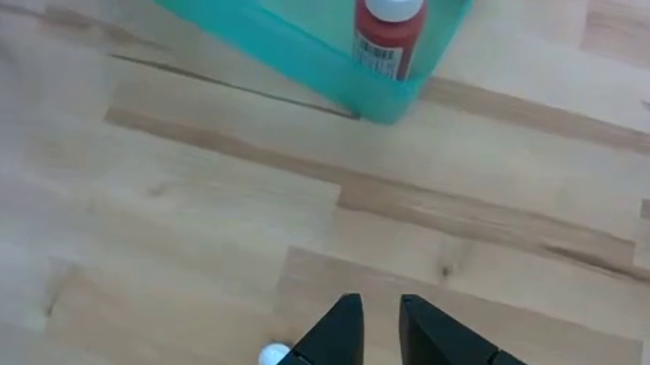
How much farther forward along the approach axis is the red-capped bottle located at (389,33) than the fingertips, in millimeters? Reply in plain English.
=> The remaining forward travel before the fingers are even with the red-capped bottle located at (389,33) is 131 millimeters.
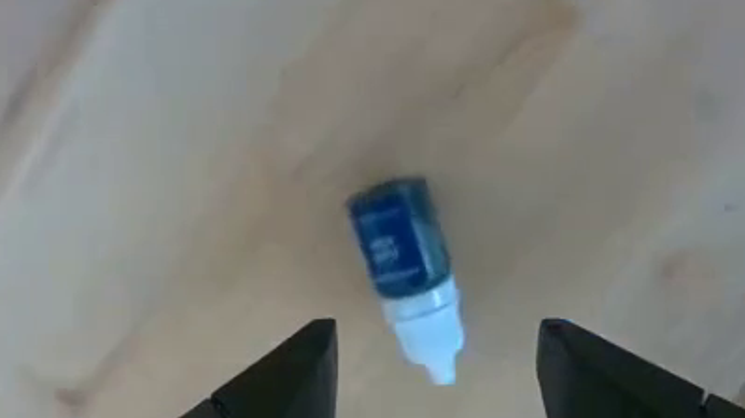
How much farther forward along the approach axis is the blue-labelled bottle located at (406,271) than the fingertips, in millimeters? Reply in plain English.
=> The remaining forward travel before the fingers are even with the blue-labelled bottle located at (406,271) is 26 millimeters.
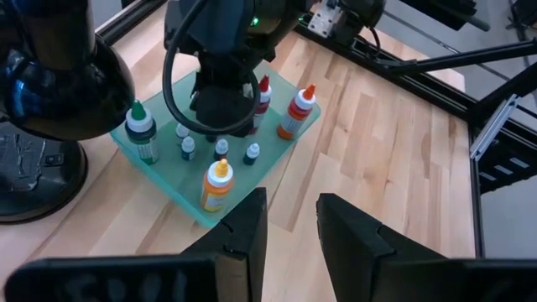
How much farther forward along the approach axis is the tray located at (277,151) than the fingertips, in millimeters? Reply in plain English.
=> The remaining forward travel before the fingers are even with the tray located at (277,151) is 331 millimeters.
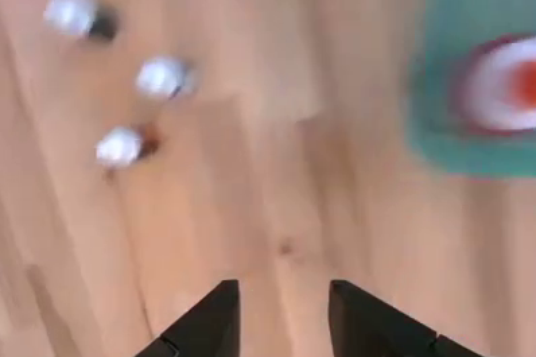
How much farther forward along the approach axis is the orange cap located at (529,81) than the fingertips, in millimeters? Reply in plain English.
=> The remaining forward travel before the fingers are even with the orange cap located at (529,81) is 38 millimeters.
